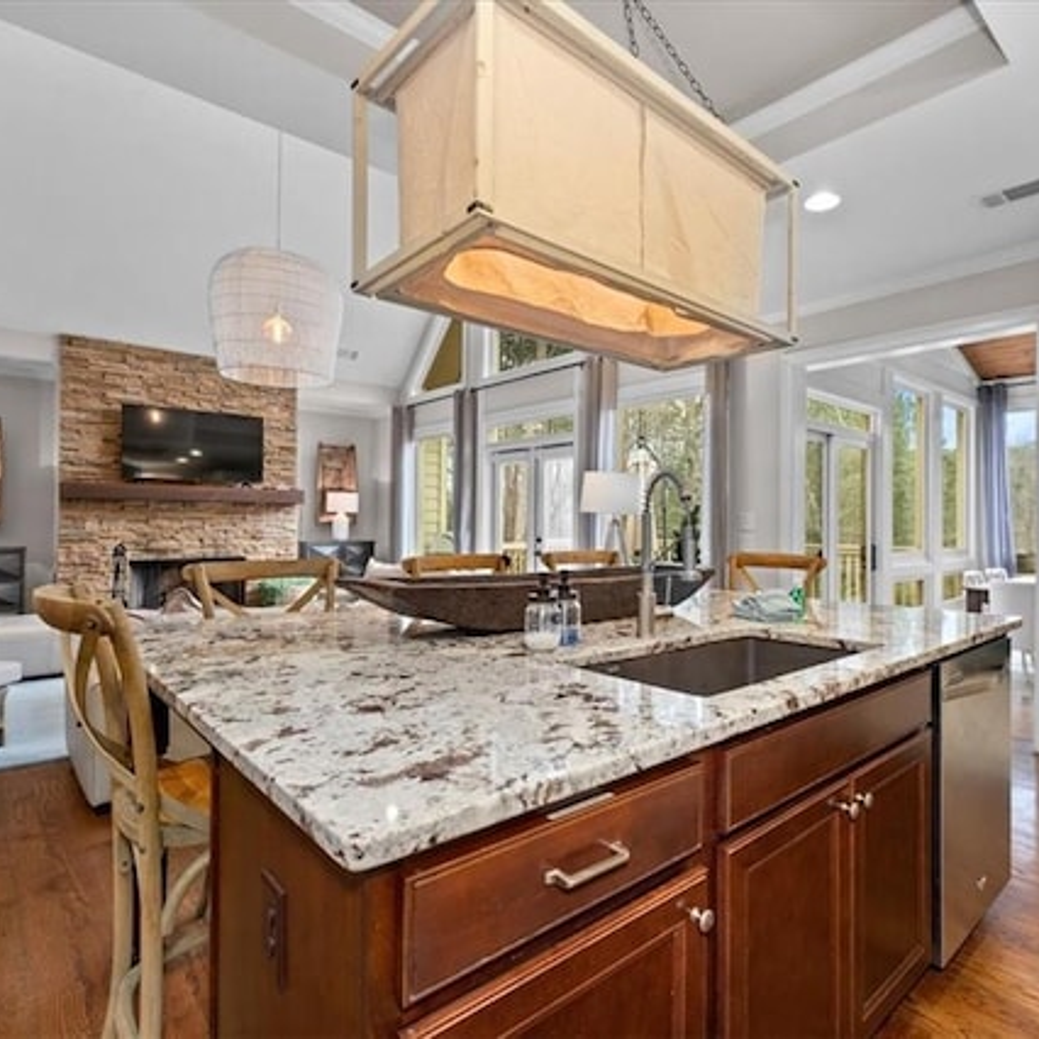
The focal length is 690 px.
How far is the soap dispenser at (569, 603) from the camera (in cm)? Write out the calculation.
Endpoints: (567, 570), (571, 647)
Actual span: about 18.3 cm
Apparent span = sqrt((571 - 567)^2 + (647 - 570)^2) = 77 px
Distance = focal length * actual span / apparent span = 690 * 18.3 / 77 = 164.0 cm
